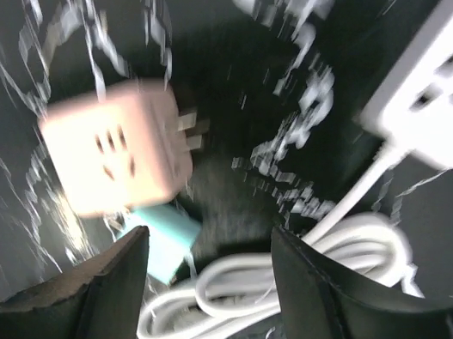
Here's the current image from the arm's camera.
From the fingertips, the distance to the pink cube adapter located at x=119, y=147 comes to 58 mm.
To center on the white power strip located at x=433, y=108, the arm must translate right.
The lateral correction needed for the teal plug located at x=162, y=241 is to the left.
